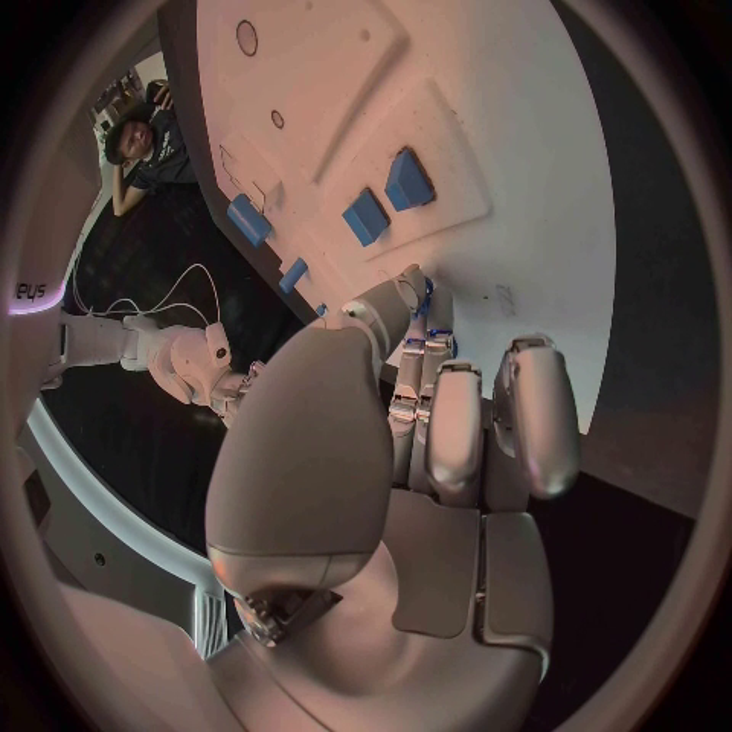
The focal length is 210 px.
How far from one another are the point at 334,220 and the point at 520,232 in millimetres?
132

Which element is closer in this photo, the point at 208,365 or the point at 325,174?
the point at 325,174

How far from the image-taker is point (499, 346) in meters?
0.14

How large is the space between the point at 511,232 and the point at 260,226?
28.2cm

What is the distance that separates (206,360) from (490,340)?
1.273 ft

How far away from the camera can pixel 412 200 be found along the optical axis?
0.08 m

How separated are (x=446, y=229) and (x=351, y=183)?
61 mm

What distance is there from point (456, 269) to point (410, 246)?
3.3 cm

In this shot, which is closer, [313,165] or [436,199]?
[436,199]

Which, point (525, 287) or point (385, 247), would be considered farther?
point (385, 247)

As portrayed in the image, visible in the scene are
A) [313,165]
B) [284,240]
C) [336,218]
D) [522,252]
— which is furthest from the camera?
[284,240]

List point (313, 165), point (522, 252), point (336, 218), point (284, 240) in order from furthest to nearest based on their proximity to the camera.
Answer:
point (284, 240)
point (336, 218)
point (313, 165)
point (522, 252)

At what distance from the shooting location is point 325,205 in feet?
0.46

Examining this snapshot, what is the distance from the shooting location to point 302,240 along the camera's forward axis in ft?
0.70

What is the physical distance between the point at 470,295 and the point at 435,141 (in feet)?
0.26

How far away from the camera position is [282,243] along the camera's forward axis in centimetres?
26.4

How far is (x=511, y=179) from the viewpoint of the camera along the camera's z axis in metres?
0.06

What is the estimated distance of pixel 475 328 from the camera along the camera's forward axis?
14.1cm

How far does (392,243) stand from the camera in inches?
4.92

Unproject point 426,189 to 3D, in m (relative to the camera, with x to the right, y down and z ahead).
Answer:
(0.026, -0.065, 0.080)

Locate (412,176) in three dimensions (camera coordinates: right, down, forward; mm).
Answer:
(19, -66, 75)

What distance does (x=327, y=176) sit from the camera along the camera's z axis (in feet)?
0.41

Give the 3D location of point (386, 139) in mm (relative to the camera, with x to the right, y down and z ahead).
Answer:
(8, -84, 74)
